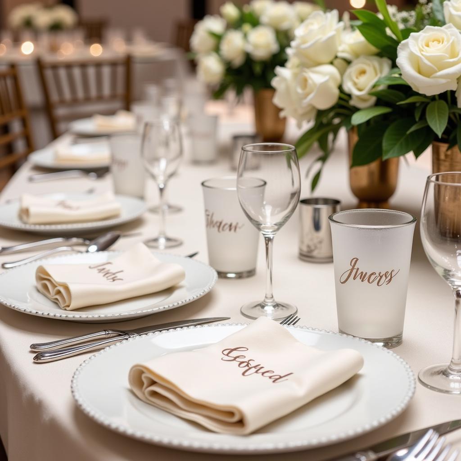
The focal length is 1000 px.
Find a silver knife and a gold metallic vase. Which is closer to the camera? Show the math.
Silver knife: at (106, 341), depth: about 98.8 cm
Gold metallic vase: at (372, 178), depth: about 144.7 cm
Depths: 98.8 < 144.7
Answer: silver knife
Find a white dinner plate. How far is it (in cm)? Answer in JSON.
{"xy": [276, 436], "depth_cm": 79.4}
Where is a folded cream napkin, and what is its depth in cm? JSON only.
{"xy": [243, 378], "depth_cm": 86.1}
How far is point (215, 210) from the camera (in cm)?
119.1
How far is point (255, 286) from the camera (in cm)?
117.2
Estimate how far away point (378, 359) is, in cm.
89.9
